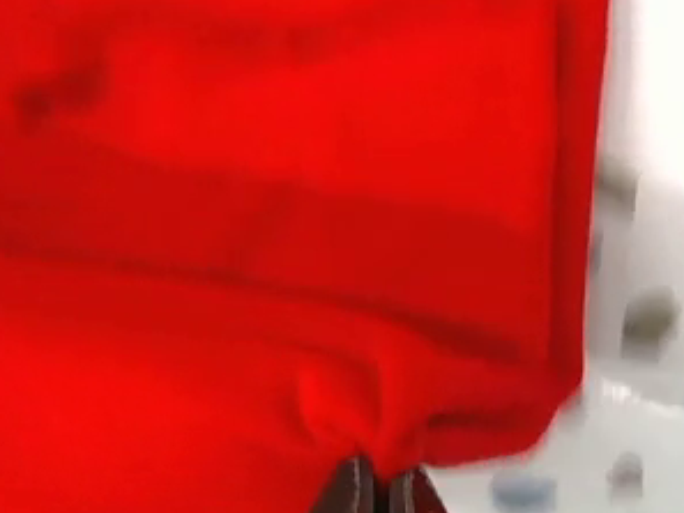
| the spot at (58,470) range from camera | 7in |
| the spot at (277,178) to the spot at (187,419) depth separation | 3in |
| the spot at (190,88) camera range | 10in |
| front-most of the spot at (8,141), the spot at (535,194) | the spot at (535,194) |
